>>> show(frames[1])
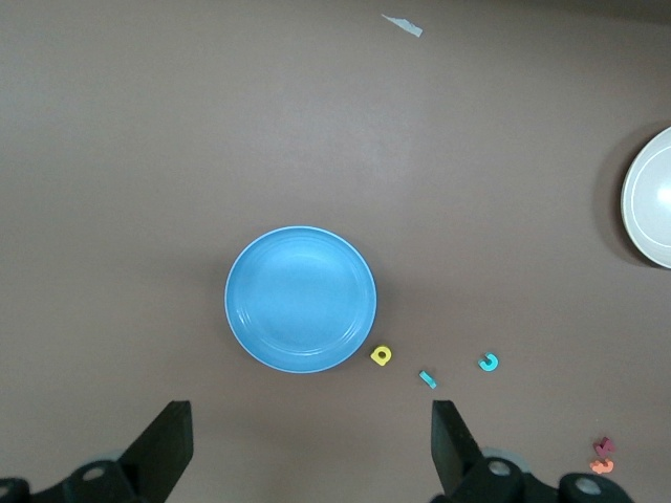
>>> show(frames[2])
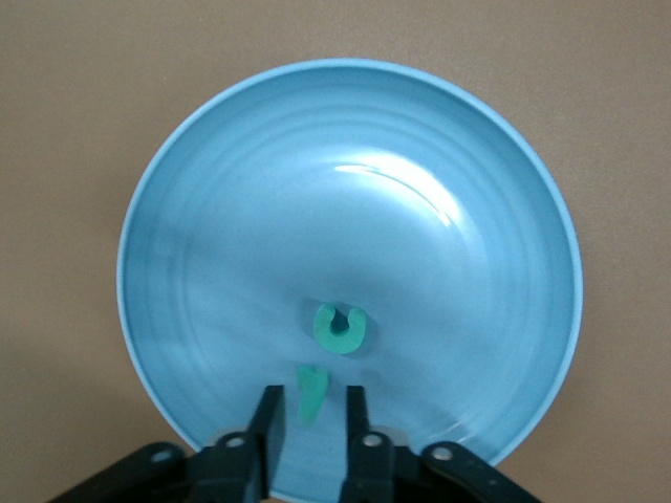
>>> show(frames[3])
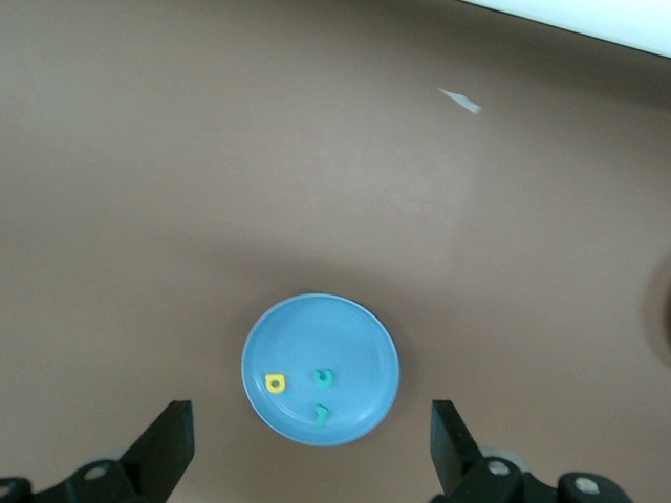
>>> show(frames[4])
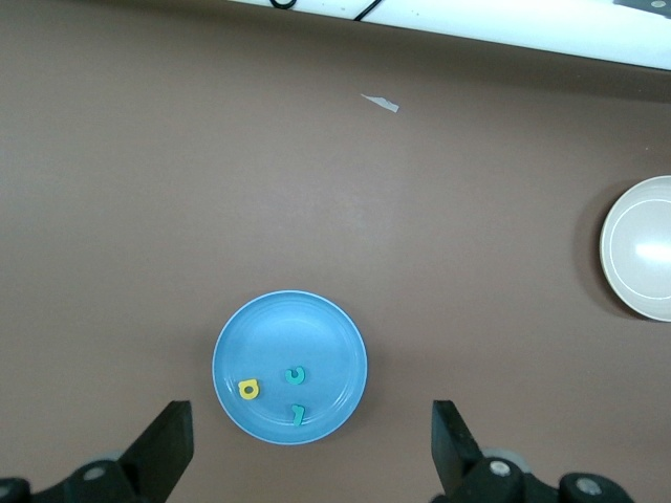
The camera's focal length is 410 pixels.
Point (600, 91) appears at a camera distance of 566 mm.
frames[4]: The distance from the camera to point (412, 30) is 559 mm.
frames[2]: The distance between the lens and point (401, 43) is 176 mm.
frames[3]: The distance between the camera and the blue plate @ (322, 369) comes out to 530 mm.
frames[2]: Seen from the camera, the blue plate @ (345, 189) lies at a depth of 184 mm.
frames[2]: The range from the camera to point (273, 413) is 140 mm.
